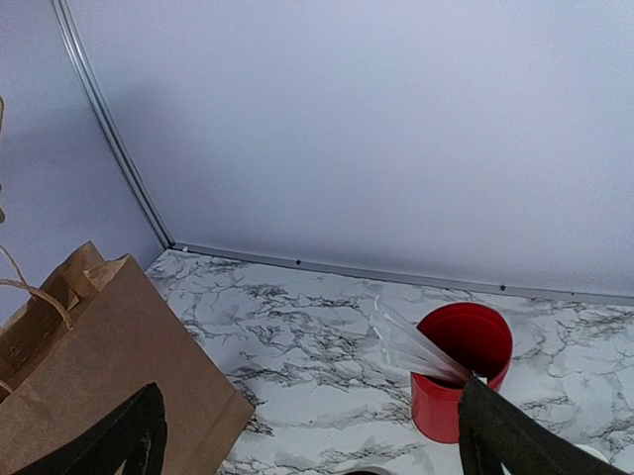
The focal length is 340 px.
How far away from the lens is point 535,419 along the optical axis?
0.323 m

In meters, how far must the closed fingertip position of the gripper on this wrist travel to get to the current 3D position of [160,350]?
0.266

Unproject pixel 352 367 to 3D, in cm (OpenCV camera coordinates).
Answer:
(6.4, 19.6, 47.6)

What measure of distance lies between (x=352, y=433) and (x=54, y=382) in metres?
0.349

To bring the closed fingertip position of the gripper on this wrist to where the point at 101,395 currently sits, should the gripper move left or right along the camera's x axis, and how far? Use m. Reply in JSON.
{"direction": "left", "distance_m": 0.182}

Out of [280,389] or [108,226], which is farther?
[108,226]

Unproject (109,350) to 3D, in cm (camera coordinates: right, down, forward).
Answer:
(-17.2, 10.0, 24.9)

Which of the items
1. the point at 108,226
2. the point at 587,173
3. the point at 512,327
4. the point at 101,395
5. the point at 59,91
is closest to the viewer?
the point at 101,395

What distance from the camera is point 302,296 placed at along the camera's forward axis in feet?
2.049

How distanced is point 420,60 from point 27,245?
2.722 ft

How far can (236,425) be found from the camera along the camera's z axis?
41.5 cm

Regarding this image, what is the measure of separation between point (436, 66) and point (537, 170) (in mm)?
196

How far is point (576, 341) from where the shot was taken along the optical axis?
15.01 inches

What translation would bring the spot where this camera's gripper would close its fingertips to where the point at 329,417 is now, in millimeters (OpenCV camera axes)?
(27, 196, 325)

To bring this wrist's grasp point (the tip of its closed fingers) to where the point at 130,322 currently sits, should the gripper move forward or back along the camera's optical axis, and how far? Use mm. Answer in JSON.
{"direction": "forward", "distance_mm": 178}

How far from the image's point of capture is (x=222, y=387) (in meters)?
0.394

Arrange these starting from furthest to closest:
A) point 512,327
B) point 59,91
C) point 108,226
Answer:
point 108,226 → point 59,91 → point 512,327

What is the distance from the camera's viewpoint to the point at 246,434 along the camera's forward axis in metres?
0.421

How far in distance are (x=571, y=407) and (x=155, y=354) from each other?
50.3cm

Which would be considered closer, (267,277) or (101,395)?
(101,395)

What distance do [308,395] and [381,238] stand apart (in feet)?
0.962

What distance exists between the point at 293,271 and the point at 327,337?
190mm

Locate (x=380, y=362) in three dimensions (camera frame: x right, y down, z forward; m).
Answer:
(0.106, 0.187, 0.469)

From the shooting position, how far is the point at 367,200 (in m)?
0.558

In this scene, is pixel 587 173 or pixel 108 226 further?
pixel 108 226

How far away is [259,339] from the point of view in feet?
1.843

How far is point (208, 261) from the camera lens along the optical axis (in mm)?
790
